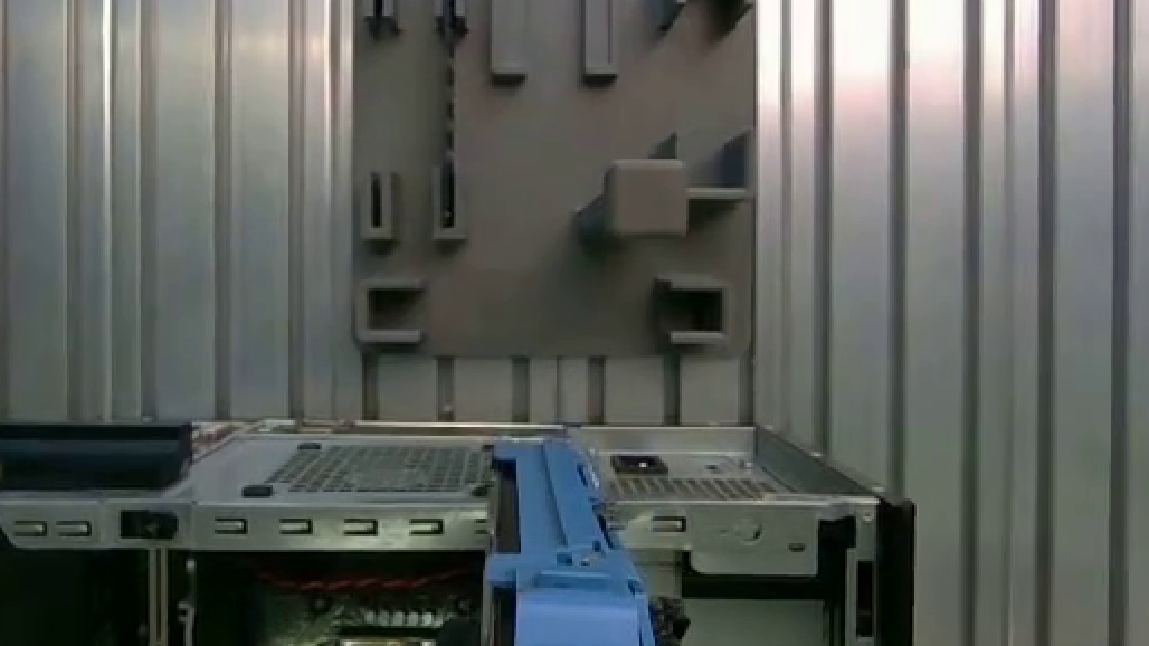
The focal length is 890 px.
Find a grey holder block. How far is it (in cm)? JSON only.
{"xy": [385, 305], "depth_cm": 43.8}
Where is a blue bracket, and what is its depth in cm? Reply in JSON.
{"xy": [584, 642], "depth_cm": 12.1}
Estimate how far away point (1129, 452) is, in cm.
46.4
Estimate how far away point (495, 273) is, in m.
0.459
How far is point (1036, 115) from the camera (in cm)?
46.3
